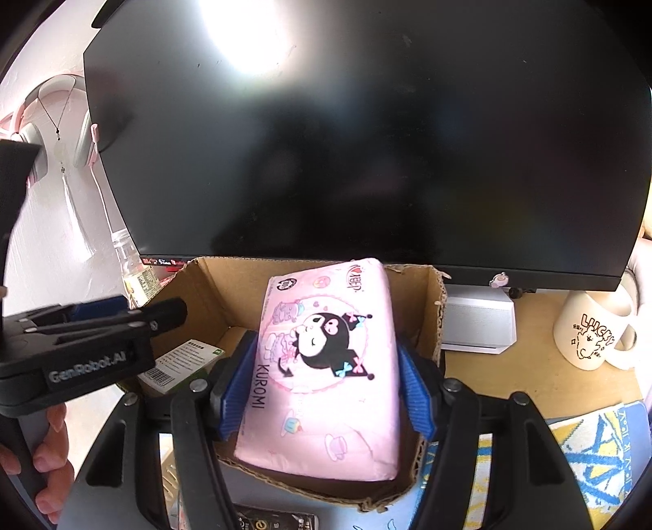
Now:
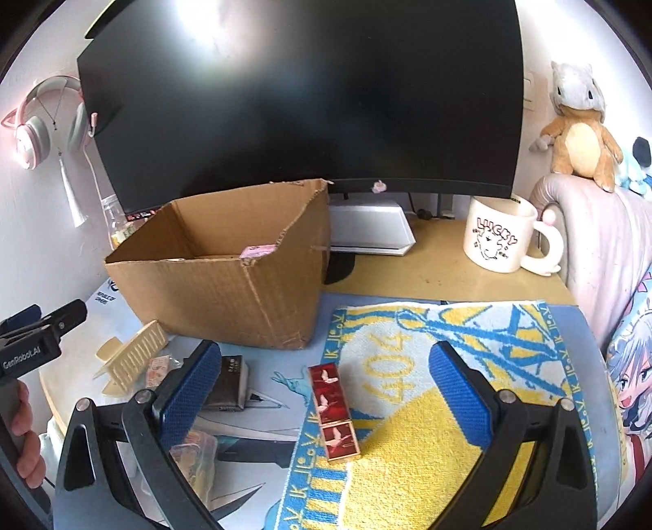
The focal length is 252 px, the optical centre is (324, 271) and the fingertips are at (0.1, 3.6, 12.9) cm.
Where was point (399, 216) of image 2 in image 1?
[508, 314]
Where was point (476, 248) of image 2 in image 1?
[572, 346]
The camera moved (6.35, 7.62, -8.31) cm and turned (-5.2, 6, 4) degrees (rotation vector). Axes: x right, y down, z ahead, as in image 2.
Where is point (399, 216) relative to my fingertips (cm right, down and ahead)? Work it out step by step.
Same point in image 1: (508, 314)
Lens distortion: too large to triangulate
Estimated depth ≈ 28.6 cm
Right of the camera ≈ 8.9 cm
Down from the camera ≈ -6.5 cm
Offset = (right, down, depth) - fingertips = (8.9, -6.5, 28.6) - (0.1, 3.6, 12.9) = (8.8, -10.1, 15.7) cm
Between the fingers? no
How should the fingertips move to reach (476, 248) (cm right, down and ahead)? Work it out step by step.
Same point in image 1: (572, 346)
Lens distortion: too large to triangulate
Estimated depth ≈ 28.0 cm
Right of the camera ≈ 19.5 cm
Down from the camera ≈ -2.9 cm
Offset = (right, down, depth) - fingertips = (19.5, -2.9, 28.0) - (0.1, 3.6, 12.9) = (19.4, -6.5, 15.1) cm
Between the fingers? no
